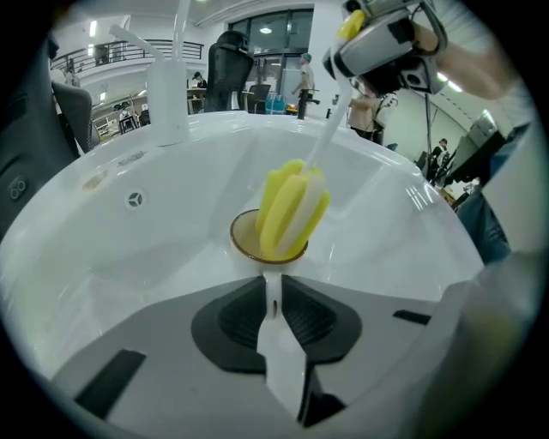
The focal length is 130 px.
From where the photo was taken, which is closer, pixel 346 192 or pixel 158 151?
pixel 158 151

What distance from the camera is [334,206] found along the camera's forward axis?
0.900 ft

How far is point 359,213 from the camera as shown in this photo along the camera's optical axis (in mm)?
229

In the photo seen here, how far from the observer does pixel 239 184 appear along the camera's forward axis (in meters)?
0.266

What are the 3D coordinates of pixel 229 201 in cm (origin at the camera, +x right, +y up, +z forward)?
(-8.6, 2.8, 25.0)

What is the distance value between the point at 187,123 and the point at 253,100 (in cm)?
248.7

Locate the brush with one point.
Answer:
[292,211]

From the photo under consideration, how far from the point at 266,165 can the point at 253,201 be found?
0.305 ft

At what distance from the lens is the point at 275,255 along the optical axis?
112 mm

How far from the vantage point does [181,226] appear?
6.75 inches

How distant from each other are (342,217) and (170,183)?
0.319 meters

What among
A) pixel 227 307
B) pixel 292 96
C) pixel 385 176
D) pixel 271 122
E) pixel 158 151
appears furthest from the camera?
pixel 292 96

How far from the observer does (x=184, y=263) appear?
0.177m

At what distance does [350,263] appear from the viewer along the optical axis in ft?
0.635

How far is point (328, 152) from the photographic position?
23.7cm

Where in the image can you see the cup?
(245,248)

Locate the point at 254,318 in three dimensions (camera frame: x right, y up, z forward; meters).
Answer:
(-0.014, -0.079, 0.081)

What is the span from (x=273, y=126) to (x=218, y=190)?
0.625ft

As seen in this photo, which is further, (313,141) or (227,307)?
(313,141)
